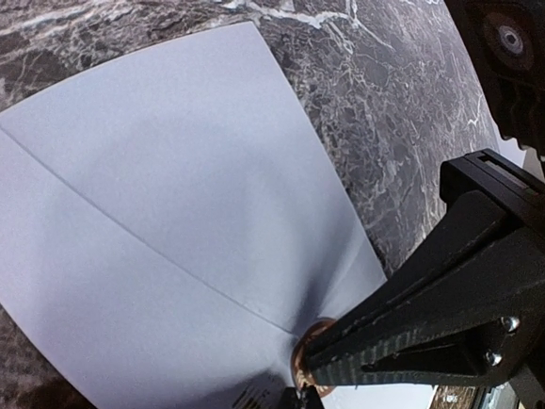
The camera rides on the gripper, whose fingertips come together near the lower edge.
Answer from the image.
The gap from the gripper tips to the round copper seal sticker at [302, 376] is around 9 millimeters.
